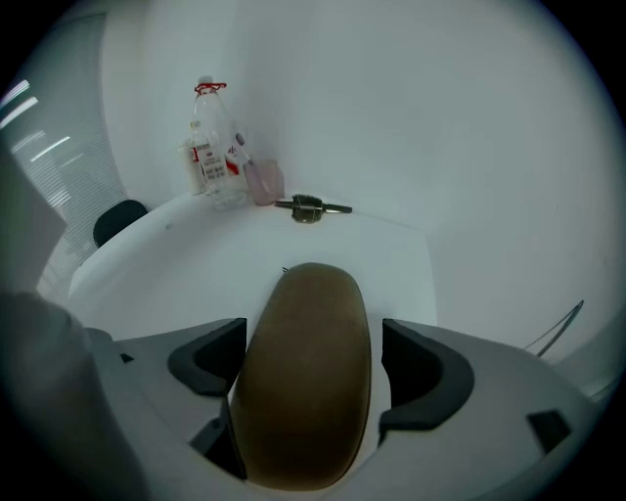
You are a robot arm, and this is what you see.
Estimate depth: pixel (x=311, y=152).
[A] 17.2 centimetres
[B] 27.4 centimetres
[B]
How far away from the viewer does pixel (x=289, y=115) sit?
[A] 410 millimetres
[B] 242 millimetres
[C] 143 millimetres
[B]
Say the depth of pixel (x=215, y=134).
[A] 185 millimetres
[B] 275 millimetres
[B]
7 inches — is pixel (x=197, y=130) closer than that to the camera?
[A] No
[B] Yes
[A]
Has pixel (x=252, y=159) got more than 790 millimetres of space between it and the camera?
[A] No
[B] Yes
[A]
